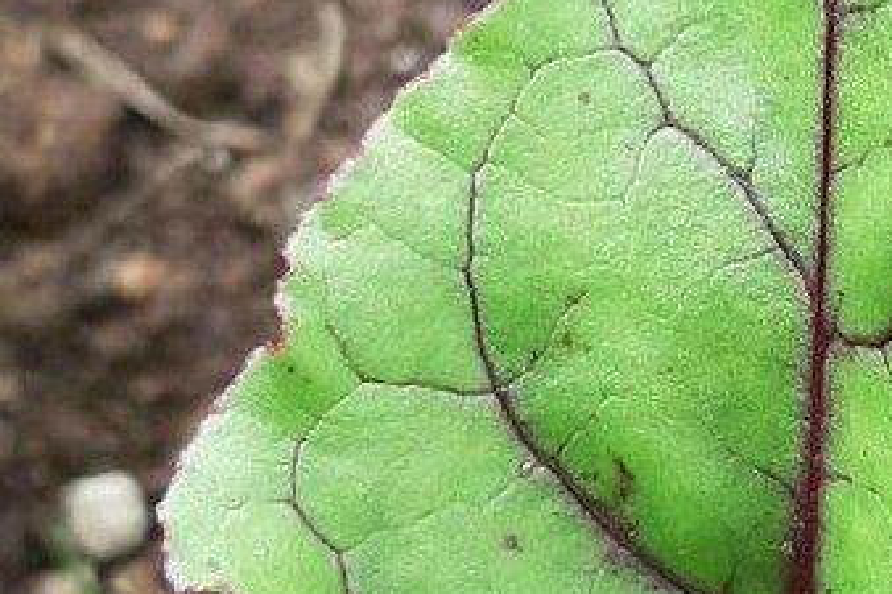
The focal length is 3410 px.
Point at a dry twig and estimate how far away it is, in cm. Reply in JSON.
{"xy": [151, 96], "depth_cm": 34.2}
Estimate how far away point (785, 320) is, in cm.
25.9
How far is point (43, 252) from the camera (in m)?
0.33
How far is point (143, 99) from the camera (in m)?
0.34
